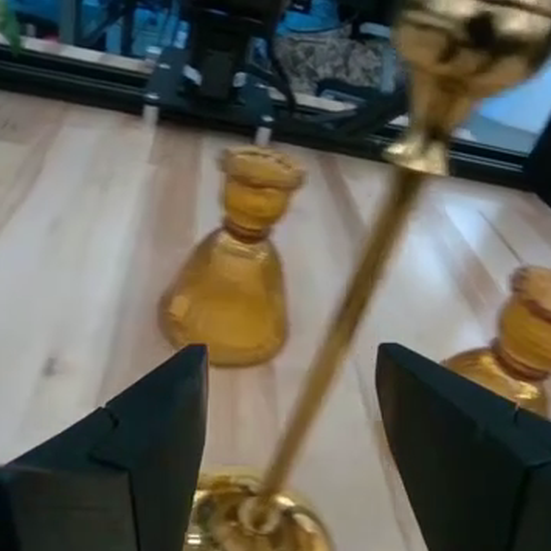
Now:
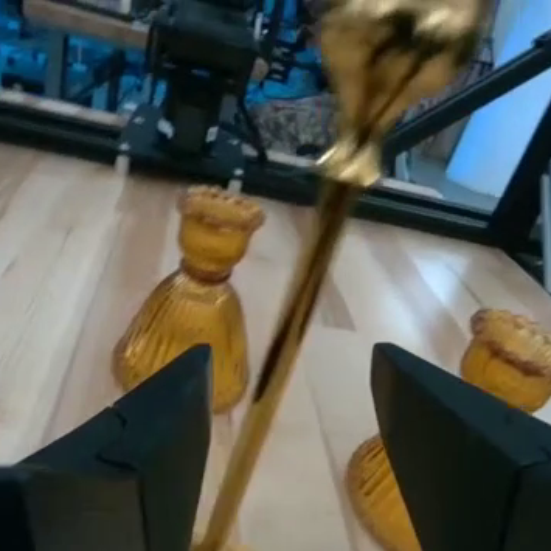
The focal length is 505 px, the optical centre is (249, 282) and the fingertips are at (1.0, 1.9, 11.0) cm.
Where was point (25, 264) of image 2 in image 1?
[67, 220]
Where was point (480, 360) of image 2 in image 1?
[519, 318]
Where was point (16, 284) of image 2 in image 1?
[61, 241]
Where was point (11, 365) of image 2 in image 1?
[65, 321]
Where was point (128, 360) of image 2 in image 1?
[173, 316]
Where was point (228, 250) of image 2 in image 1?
[272, 210]
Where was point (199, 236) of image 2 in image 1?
[243, 197]
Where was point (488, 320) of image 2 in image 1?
[528, 279]
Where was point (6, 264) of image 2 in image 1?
[50, 221]
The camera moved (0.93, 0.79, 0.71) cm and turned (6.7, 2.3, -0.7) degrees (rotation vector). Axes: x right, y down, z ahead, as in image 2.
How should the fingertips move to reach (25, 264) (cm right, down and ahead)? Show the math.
Match in image 1: (67, 220)
Lens distortion: small
Corrected for the turn = (67, 220) rotated by (-6.7, -2.3, 0.7) degrees = (46, 277)
Disparity in x = 46 - 25 = 21 px
Pixels from centre = 46 - 249 = -203 px
Depth = (focal length * move right - pixels from centre * move ahead) / disparity = (505 * 0.93 - (-203) * 0.71) / 21 = (469.65 - (-144.13)) / 21 = 613.78 / 21 = 29.2 cm
Right of the camera: about -13.1 cm
Down from the camera: about -1.1 cm
From the fingertips = (right, down, depth) - fingertips = (-13.1, -1.1, 29.2) - (1.0, 1.9, 11.0) = (-14.1, -3.0, 18.2) cm
Is that point where the fingertips would close? no
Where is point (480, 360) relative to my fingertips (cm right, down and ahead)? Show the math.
Match in image 1: (519, 318)
Lens distortion: small
Corrected for the turn = (519, 318) rotated by (-6.7, -2.3, 0.7) degrees = (497, 380)
Disparity in y = 380 - 360 = 20 px
Pixels from centre = 380 - 282 = 98 px
Depth = (focal length * move down - pixels from centre * move ahead) / disparity = (505 * 0.79 - 98 * 0.71) / 20 = (398.95 - 69.58) / 20 = 329.37 / 20 = 16.5 cm
Right of the camera = (x - centre x) * depth / focal length = (480 - 249) * 16.5 / 505 = 7.5 cm
Down from the camera = (y - centre y) * depth / focal length = (360 - 282) * 16.5 / 505 = 2.5 cm
From the fingertips = (right, down, depth) - fingertips = (7.5, 2.5, 16.5) - (1.0, 1.9, 11.0) = (6.5, 0.6, 5.5) cm
Is that point where the fingertips would close? no
